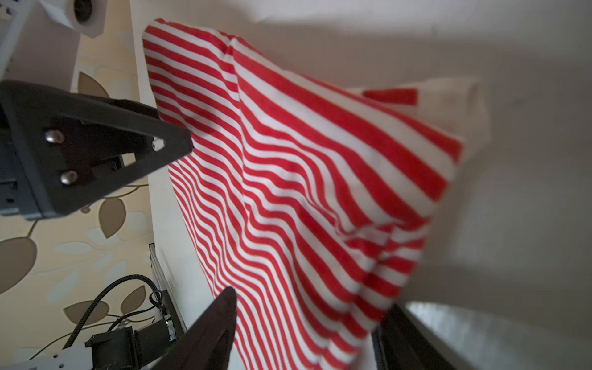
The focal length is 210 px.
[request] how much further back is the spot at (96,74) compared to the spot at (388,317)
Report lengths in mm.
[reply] 438
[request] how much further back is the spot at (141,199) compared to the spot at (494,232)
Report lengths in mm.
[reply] 571
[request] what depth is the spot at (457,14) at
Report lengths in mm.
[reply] 63
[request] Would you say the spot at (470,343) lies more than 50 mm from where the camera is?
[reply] yes
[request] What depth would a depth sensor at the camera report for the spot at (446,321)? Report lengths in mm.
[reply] 78
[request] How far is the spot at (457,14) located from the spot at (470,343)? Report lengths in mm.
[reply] 102
